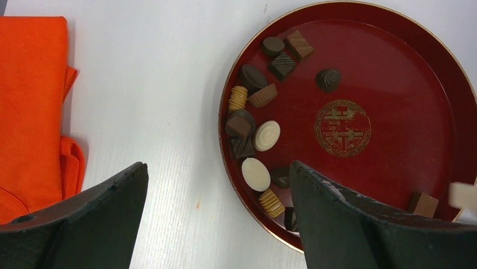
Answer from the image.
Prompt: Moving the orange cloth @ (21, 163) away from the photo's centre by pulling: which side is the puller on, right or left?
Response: left

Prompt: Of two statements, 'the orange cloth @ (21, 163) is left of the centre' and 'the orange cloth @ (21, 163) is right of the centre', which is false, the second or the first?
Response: the second

